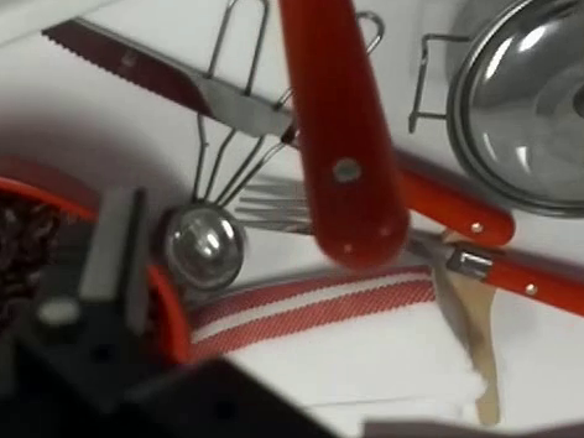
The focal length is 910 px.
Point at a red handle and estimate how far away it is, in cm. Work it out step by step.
Pixel: (347, 145)
Opposite edges: (292, 87), (371, 71)
Size in pixels = √((371 − 292)² + (87 − 71)²) = 81 px
True size ≈ 1.5 cm
Depth = focal length × true size / size in pixels = 910 × 1.5 / 81 = 16.9 cm
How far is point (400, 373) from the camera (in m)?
0.375
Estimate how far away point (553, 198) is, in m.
0.319
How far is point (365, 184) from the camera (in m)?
0.158
